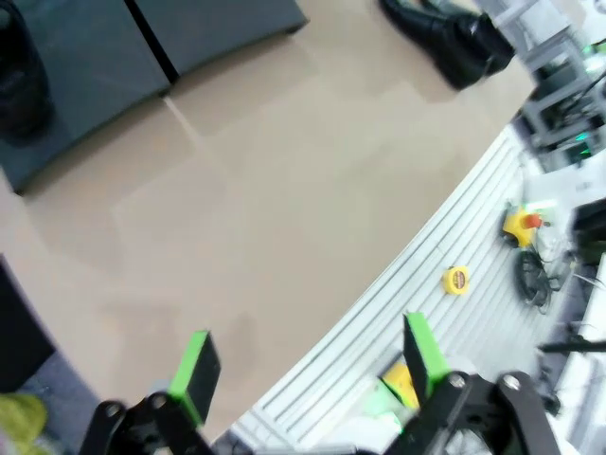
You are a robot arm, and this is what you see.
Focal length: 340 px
Tell me which of the surface at column 399, row 17 and the yellow tape measure at column 456, row 280 sits nearer to the lens. surface at column 399, row 17
Tell me which of the stand at column 219, row 24 and the surface at column 428, row 423 sits nearer to the lens. surface at column 428, row 423
Tell me which of the surface at column 88, row 120 and the surface at column 188, row 284 sits nearer to the lens. surface at column 88, row 120
Tell me which of the surface at column 259, row 436 and the surface at column 73, row 267 sits nearer to the lens. surface at column 73, row 267
At what distance from the camera does the surface at column 316, row 170 appear? Use millimetres. Just the number. 461
How distant is the yellow tape measure at column 456, row 280 from the surface at column 73, row 267? Use millimetres. Just the number. 682
Let me check the distance from the stand at column 219, row 24 to the surface at column 188, row 284. Use millimetres. Just the number. 322
